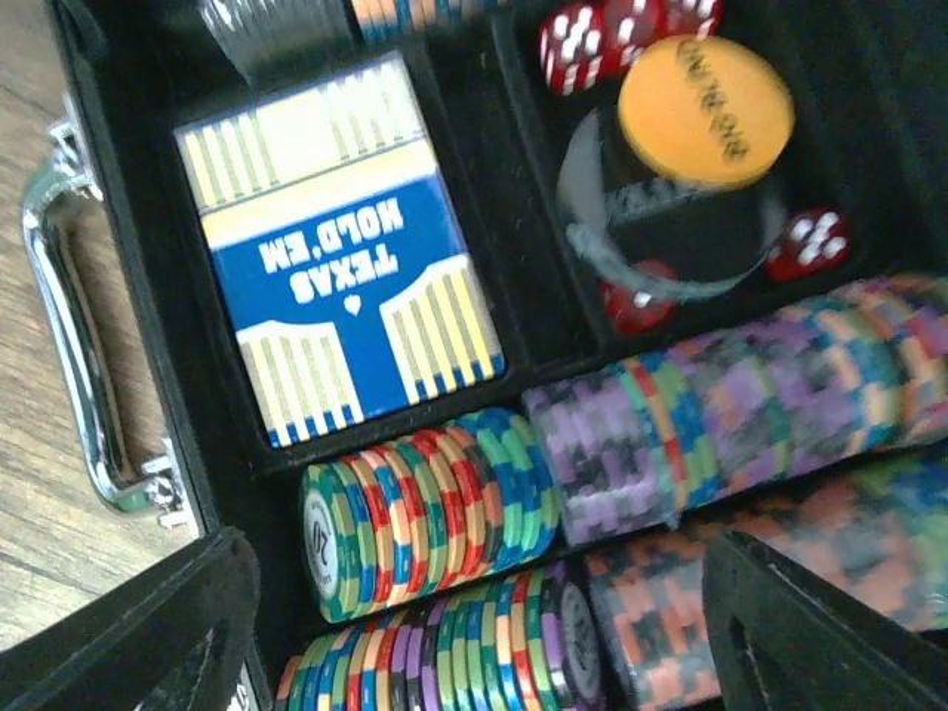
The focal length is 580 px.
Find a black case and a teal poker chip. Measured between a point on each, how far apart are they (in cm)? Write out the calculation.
Black case: pixel (145, 70), depth ≈ 16.2 cm
Teal poker chip: pixel (334, 562), depth ≈ 14.1 cm
Difference in the image plane ≈ 14.4 cm
Depth difference = 16.2 - 14.1 = 2.1 cm
Straight-line distance = √(difference in the image plane² + depth difference²) = √(14.4² + 2.1²) = 14.6 cm
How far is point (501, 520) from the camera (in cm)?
13.5
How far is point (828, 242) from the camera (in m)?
0.150
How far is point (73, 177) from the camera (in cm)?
15.7
